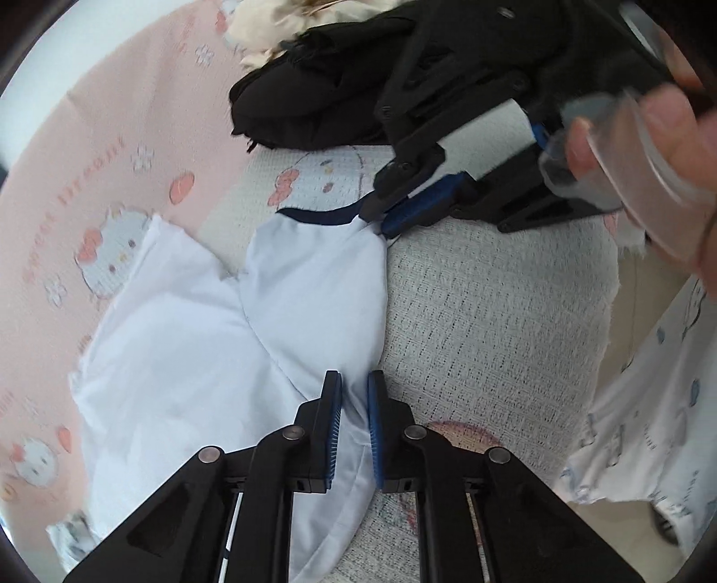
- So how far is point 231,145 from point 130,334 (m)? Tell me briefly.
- approx 0.368 m
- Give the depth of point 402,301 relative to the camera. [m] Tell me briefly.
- Maybe 0.148 m.
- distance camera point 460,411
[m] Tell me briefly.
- I'd say 0.115 m.
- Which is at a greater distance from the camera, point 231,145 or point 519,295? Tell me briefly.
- The more distant is point 231,145.
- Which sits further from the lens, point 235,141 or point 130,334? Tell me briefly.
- It would be point 235,141.
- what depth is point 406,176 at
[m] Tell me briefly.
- Looks like 0.114 m.
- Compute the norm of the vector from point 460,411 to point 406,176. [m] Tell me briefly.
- My estimate is 0.110 m.
